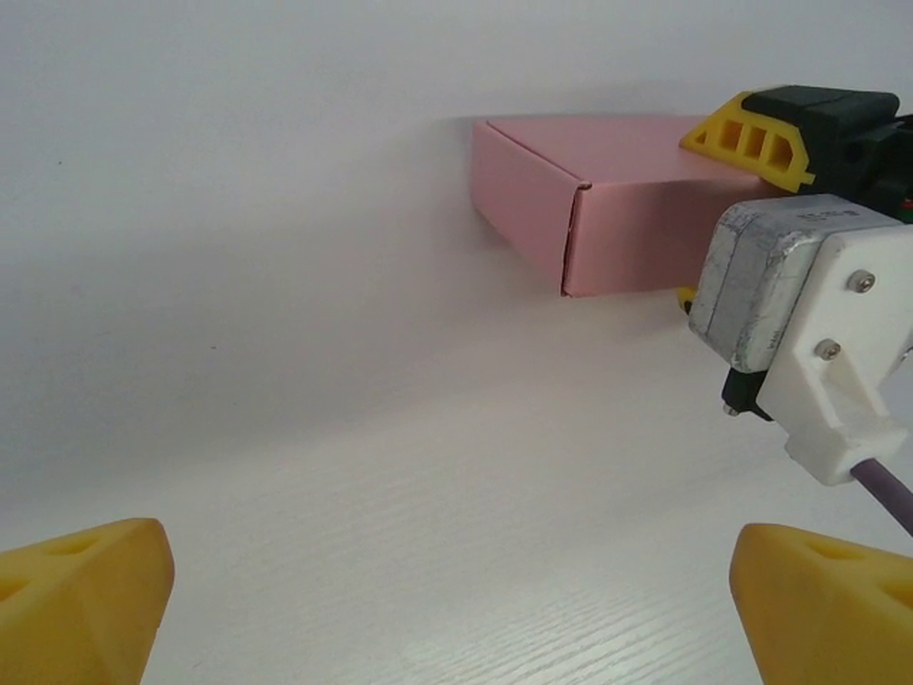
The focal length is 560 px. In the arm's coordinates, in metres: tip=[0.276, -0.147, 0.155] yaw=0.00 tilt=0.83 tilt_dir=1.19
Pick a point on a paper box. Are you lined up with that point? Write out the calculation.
Paper box: at (598, 201)
Where the gripper would land if it went straight down: (330, 528)
Offset right in the picture ≈ 0.062 m
Offset up in the picture ≈ 0.101 m
Picture right, in the arm's axes = (cos(yaw), sin(yaw)) = (cos(0.00), sin(0.00)) = (1.000, 0.000)
Picture up, in the arm's axes = (-sin(yaw), cos(yaw)) = (0.000, 1.000)
Move = offset right · picture right + offset up · picture up = 0.062 · (1.000, 0.000) + 0.101 · (0.000, 1.000) = (0.062, 0.101) m
New position = tip + move = (0.276, -0.147) + (0.062, 0.101) = (0.338, -0.046) m
Distance to move = √(0.062² + 0.101²) = 0.119 m
Lined up (within 0.02 m)? 0.119 ≥ 0.02, so no
